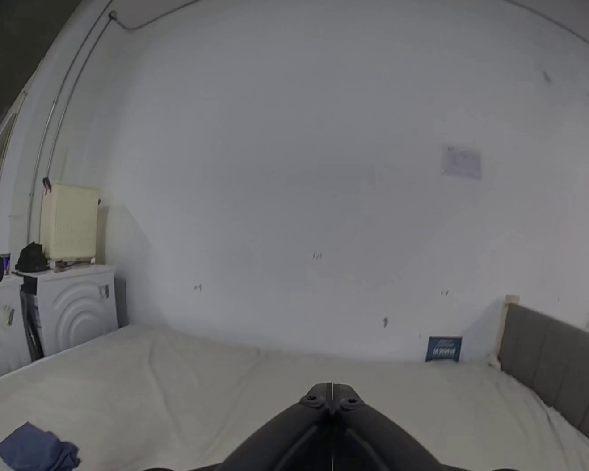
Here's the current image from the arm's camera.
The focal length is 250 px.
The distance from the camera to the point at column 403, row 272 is 106 centimetres.
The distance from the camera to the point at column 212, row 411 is 59 centimetres.
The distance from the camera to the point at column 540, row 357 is 52 centimetres.
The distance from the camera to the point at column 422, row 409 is 58 centimetres.
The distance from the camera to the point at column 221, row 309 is 126 centimetres.
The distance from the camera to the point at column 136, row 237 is 145 centimetres.
